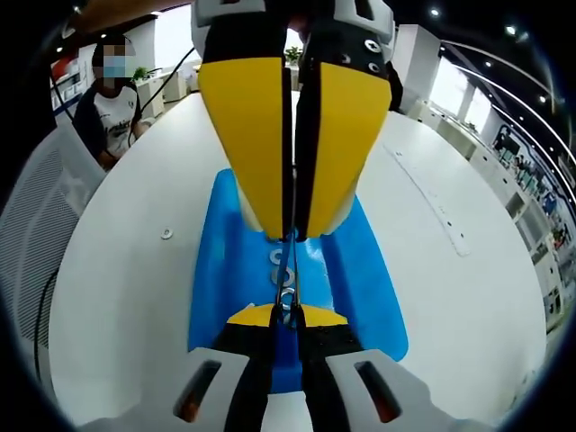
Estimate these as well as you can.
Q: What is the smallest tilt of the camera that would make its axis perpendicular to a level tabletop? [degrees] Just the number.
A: 42
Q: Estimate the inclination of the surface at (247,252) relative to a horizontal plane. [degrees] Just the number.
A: 1
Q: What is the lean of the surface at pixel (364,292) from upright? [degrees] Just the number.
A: 4
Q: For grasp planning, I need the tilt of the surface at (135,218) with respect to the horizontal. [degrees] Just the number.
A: 0
